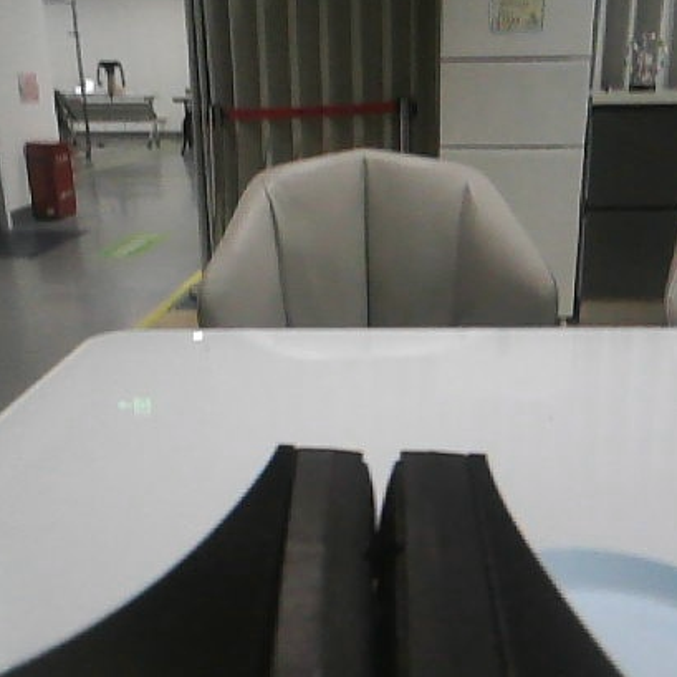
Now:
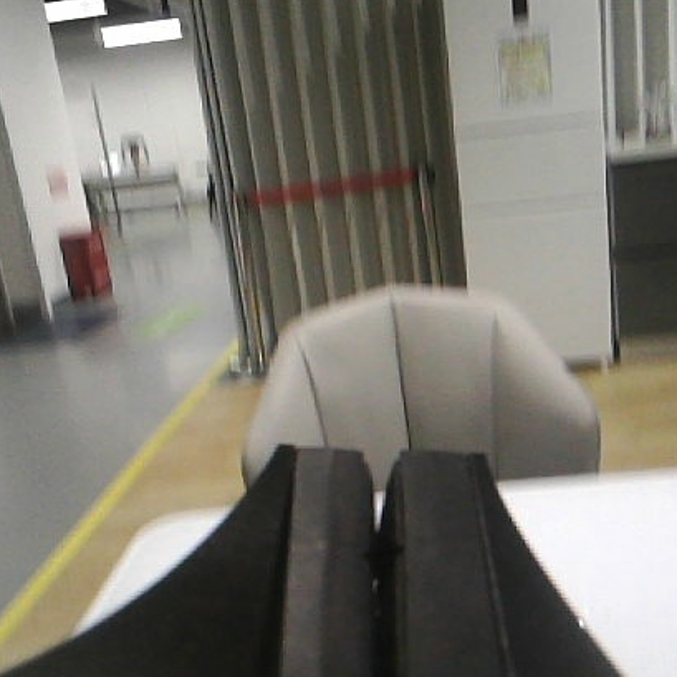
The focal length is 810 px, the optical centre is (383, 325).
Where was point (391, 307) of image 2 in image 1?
[363, 162]
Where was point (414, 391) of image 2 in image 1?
[378, 256]
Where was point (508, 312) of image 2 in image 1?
[480, 184]
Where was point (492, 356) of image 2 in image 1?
[459, 223]
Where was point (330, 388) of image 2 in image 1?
[293, 241]
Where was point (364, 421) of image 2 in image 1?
[326, 279]
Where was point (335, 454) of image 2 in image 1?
on the gripper
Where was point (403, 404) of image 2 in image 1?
[365, 268]
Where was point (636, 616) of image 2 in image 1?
[580, 416]
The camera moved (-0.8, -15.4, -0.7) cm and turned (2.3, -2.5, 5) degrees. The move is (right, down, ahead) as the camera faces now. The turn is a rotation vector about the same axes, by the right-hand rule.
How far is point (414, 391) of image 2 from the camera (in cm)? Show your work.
Match in image 1: (378, 256)
Lens distortion: small
With the camera's turn undone = (378, 256) rotated by (-2.3, 2.5, -5) degrees = (409, 288)
Disparity in y = 288 − 391 = -103 px
Pixels from centre = 288 − 325 = -37 px
Depth = (focal length × move down − pixels from centre × move ahead) ÷ disparity = (810 × (-15.4) − (-37) × (-0.7)) ÷ (-103) = (-12474 − 25.9) ÷ (-103) = -12499.9 ÷ (-103) = 121.4 cm
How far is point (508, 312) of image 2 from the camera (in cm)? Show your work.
Match in image 1: (480, 184)
Lens distortion: small
With the camera's turn undone = (480, 184) rotated by (-2.3, 2.5, -5) degrees = (504, 207)
Disparity in y = 207 − 312 = -105 px
Pixels from centre = 207 − 325 = -118 px
Depth = (focal length × move down − pixels from centre × move ahead) ÷ disparity = (810 × (-15.4) − (-118) × (-0.7)) ÷ (-105) = (-12474 − 82.6) ÷ (-105) = -12556.6 ÷ (-105) = 119.6 cm
